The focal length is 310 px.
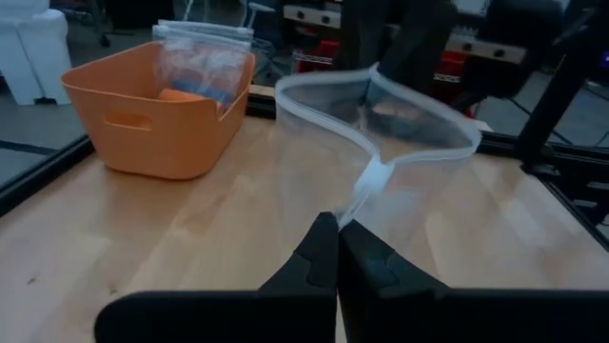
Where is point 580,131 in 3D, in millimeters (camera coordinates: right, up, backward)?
(2762, 434, -3065)

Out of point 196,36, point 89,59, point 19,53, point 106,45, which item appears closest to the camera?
point 196,36

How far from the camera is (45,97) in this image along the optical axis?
217.2 centimetres

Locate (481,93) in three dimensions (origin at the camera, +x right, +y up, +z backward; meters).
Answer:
(0.130, 0.059, -0.226)

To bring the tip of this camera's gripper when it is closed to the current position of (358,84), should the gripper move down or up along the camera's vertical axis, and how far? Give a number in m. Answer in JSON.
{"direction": "up", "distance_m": 0.068}

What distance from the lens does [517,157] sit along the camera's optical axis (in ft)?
1.986

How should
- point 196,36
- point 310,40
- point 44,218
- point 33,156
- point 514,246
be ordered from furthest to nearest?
point 33,156 > point 196,36 > point 514,246 > point 44,218 > point 310,40

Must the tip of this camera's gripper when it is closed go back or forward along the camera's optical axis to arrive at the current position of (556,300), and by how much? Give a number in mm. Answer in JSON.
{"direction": "back", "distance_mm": 74}

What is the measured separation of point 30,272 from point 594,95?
602.0 cm

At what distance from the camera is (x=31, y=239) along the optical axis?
307 millimetres

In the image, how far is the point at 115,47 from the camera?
11.068 ft

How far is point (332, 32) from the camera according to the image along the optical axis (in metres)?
0.240

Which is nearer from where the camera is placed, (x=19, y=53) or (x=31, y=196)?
(x=31, y=196)

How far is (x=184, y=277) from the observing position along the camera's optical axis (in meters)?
0.293

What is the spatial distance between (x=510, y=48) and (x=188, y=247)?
328 mm

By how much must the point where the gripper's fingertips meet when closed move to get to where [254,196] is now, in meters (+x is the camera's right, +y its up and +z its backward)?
(-0.079, -0.011, -0.298)

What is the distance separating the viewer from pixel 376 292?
0.195ft

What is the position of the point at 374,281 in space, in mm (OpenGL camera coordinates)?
(14, -22, -62)

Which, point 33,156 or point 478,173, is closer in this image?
point 478,173

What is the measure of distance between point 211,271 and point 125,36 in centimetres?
432.3

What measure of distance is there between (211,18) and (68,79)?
4727 mm

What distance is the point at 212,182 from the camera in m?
0.422

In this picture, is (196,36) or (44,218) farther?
(196,36)

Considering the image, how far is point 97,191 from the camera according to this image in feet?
1.234

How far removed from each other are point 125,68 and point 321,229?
0.499m

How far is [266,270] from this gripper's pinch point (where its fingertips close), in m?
0.225

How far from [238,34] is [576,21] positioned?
548mm
